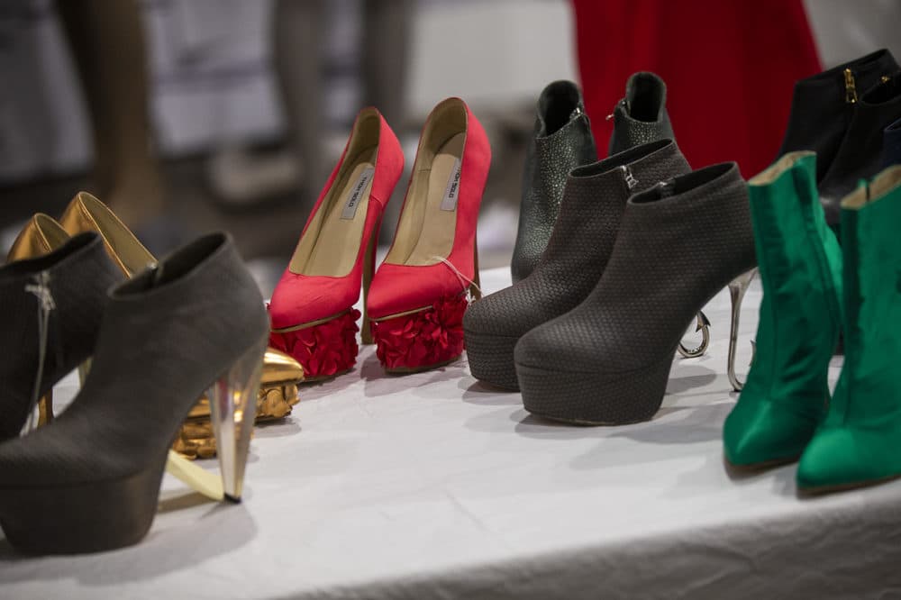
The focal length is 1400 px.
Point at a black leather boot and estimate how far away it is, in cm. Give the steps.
Location: (640, 302)
Edges: (551, 417), (739, 174)
Apparent size = sqrt((739 - 551)^2 + (417 - 174)^2) = 307 px
Real size: about 22.0 cm
Distance from the camera = focal length * real size / apparent size = 1400 * 22.0 / 307 = 100.3 cm
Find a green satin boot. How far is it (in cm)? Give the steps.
Location: (787, 319)
Edges: (774, 465), (804, 151)
Apparent size = sqrt((804 - 774)^2 + (465 - 151)^2) = 315 px
Real size: about 21.1 cm
Distance from the camera = focal length * real size / apparent size = 1400 * 21.1 / 315 = 93.8 cm
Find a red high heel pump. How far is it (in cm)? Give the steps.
Location: (433, 247)
Edges: (406, 371), (463, 104)
Apparent size = sqrt((463 - 406)^2 + (371 - 104)^2) = 273 px
Real size: about 23.9 cm
Distance from the camera = focal length * real size / apparent size = 1400 * 23.9 / 273 = 122.6 cm
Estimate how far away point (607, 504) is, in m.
0.904
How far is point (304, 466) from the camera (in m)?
1.000
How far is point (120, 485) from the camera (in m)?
0.885
